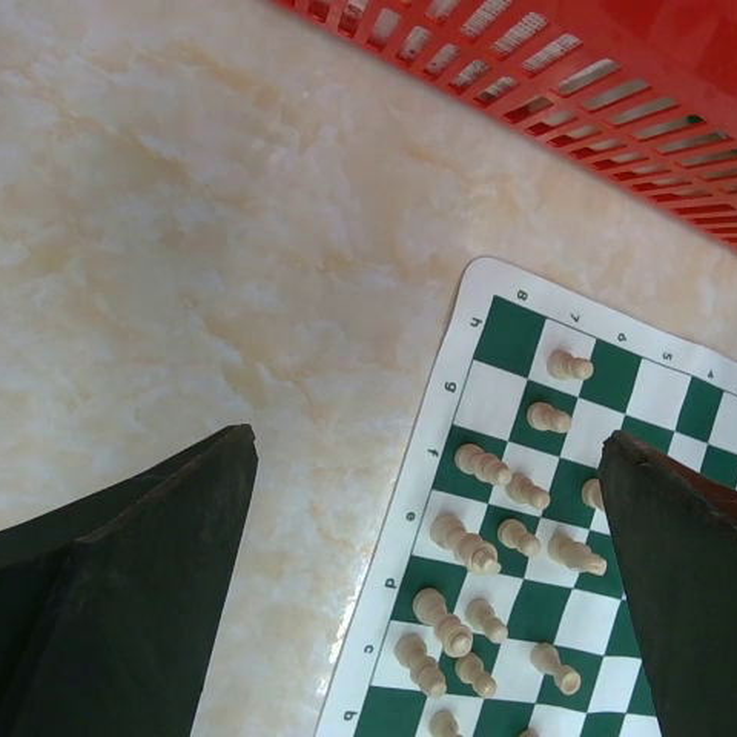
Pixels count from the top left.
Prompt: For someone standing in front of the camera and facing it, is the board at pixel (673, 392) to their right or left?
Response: Left

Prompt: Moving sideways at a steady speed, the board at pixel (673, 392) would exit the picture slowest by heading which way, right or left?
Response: Left

